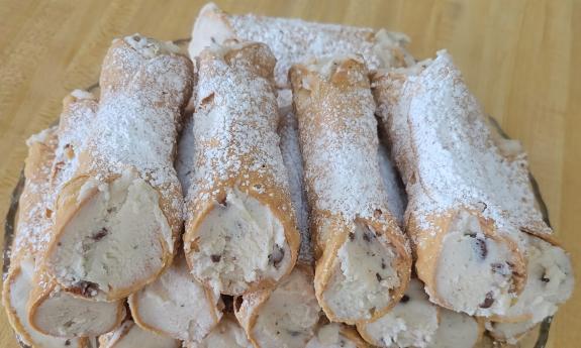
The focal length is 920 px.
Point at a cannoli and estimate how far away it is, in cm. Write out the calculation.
Location: (347, 193)
Edges: (326, 60), (367, 320)
Size in pixels = √((367 − 326)² + (320 − 60)²) = 263 px
True size ≈ 10.5 cm
Distance from the camera = focal length × true size / size in pixels = 920 × 10.5 / 263 = 36.7 cm
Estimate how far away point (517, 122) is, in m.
0.513
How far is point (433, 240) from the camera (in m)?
0.360
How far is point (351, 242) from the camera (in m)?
0.356
